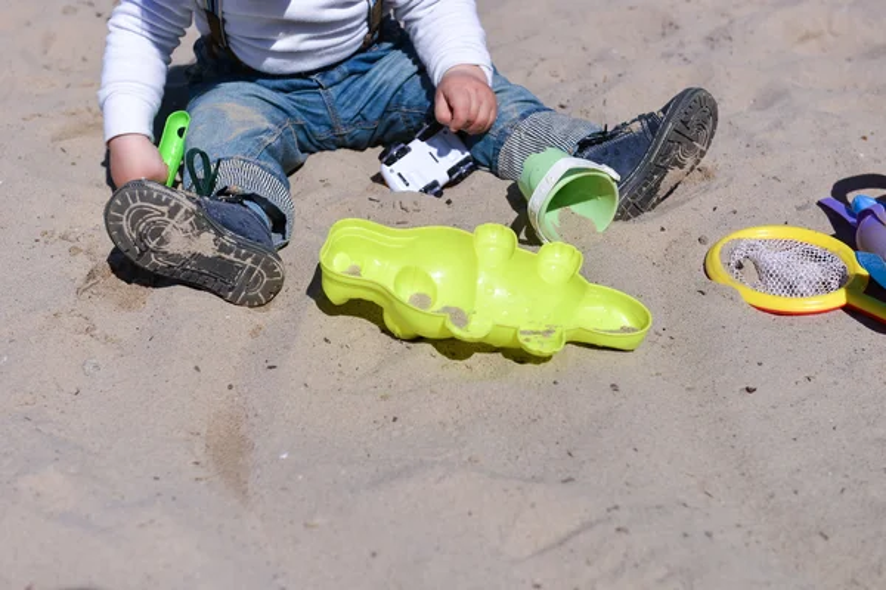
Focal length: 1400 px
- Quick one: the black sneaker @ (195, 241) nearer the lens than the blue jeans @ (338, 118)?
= yes
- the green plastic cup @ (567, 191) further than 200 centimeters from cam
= no
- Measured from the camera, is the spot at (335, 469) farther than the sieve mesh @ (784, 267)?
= no
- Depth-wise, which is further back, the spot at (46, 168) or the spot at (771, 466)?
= spot at (46, 168)
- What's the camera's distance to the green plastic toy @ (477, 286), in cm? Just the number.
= 106.7
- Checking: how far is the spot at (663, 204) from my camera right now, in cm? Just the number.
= 121.4
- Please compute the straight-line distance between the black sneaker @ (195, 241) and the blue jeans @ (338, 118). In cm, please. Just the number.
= 26.9
